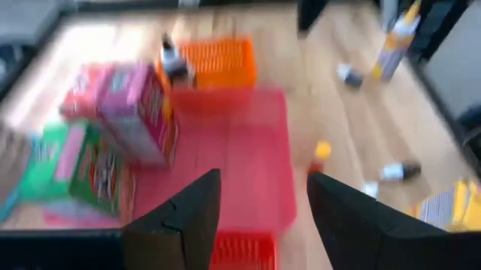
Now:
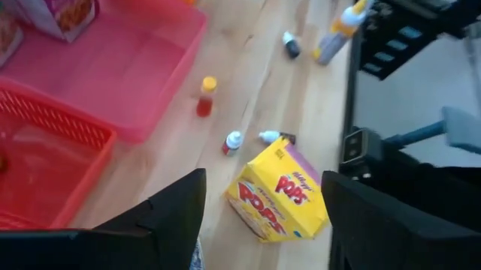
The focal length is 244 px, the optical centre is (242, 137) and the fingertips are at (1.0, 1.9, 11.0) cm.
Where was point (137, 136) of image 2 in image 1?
[284, 229]
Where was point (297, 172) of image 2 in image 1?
out of view
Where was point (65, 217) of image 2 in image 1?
out of view
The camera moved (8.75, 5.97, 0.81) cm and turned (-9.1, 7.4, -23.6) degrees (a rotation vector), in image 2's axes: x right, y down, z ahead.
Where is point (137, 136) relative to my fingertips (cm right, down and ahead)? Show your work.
Match in image 1: (284, 229)
Lens distortion: small
Without the rotation = (284, 229) rotated by (9.1, -7.4, 23.6) degrees = (221, 190)
Shift in x = 221 - 137 = 84 px
Pixels from centre = 221 - 242 = -21 px
Depth = (focal length · move right - pixels from centre · move ahead) / shift = (244 · 8.75 - (-21) · 0.81) / 84 = (2135 - (-17.01)) / 84 = 2152.01 / 84 = 25.6 cm
Right of the camera = (x - centre x) · depth / focal length = (137 - 242) · 25.6 / 244 = -11.0 cm
Down from the camera = (y - centre y) · depth / focal length = (136 - 137) · 25.6 / 244 = -0.1 cm
Offset = (right, down, depth) - fingertips = (-11.0, -0.1, 25.6) - (1.0, 1.9, 11.0) = (-12.0, -2.0, 14.6) cm
Between the fingers? no
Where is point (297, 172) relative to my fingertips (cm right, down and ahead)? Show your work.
Match in image 1: out of view, so can't triangulate
Depth ≈ 18.3 cm
Right of the camera = (x - centre x) · depth / focal length = (297 - 242) · 18.3 / 244 = 4.1 cm
Down from the camera = (y - centre y) · depth / focal length = (172 - 137) · 18.3 / 244 = 2.6 cm
Offset = (right, down, depth) - fingertips = (4.1, 2.6, 18.3) - (1.0, 1.9, 11.0) = (3.1, 0.7, 7.3) cm
Between the fingers? no
